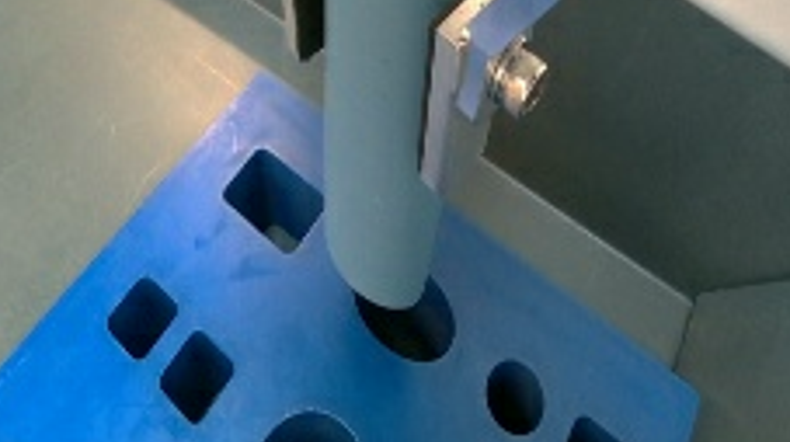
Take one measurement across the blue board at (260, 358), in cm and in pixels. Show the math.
Physical size ≈ 25.3 cm
Edge pixels: (15, 358), (645, 358)
Size in the image = 645 - 15 = 630 px
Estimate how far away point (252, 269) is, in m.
0.235
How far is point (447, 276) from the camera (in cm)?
23.3
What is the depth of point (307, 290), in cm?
23.0
